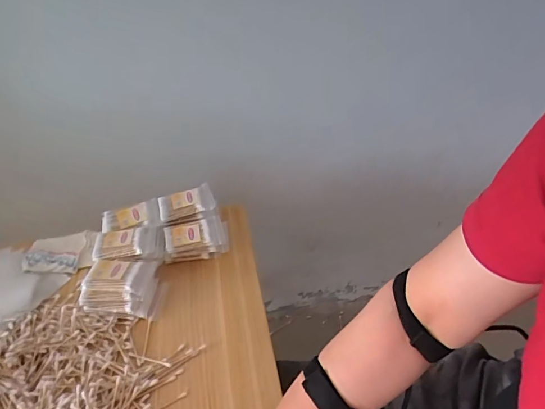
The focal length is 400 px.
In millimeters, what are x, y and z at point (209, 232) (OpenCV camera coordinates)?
(-91, 41, 579)

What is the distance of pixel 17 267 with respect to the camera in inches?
23.51

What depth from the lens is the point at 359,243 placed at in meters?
0.874

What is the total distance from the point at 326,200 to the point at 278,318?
360 millimetres

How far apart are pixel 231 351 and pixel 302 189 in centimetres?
37.2

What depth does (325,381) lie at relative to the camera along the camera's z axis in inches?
13.76

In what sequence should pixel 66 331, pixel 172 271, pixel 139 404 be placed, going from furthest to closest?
pixel 172 271 > pixel 66 331 > pixel 139 404

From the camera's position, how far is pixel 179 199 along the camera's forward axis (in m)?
0.605

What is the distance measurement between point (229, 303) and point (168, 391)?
129 mm

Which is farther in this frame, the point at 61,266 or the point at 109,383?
the point at 61,266

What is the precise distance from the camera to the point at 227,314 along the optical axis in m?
0.531

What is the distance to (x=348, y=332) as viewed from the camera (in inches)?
14.07

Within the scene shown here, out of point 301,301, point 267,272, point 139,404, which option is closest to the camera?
point 139,404

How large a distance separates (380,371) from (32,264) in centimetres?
52.7

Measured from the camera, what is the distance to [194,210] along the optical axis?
1.964 feet

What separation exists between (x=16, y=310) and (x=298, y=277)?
552 millimetres

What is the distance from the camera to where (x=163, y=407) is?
45.3cm

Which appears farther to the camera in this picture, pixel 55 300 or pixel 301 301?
pixel 301 301

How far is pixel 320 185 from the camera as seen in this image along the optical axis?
774 mm

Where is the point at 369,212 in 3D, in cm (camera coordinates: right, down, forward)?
(20.5, 1.6, 83.4)

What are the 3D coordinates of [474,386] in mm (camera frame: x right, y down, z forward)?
(212, 192, 417)

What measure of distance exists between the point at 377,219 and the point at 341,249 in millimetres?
102

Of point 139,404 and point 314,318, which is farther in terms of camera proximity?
point 314,318
